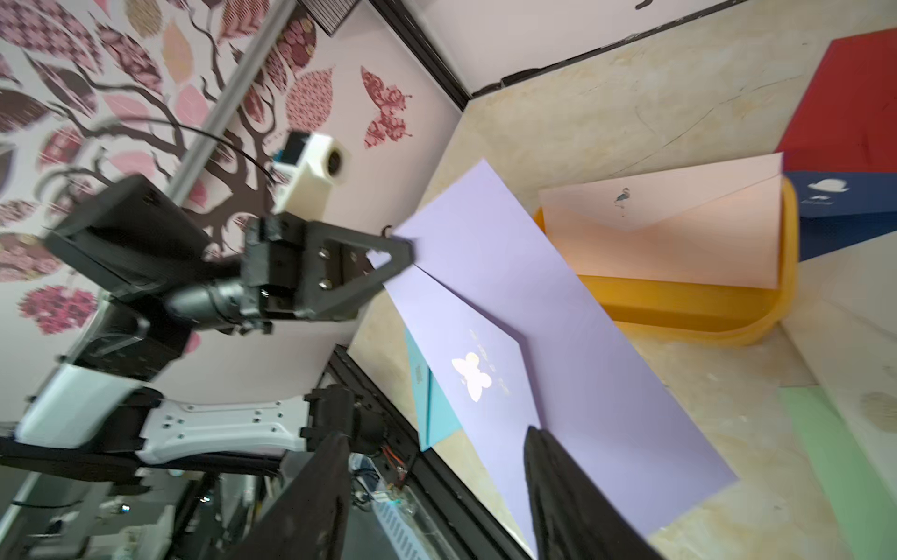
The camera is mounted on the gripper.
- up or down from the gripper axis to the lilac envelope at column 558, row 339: Down.
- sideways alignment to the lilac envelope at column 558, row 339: 71 mm right.
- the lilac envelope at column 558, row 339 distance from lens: 189 mm.
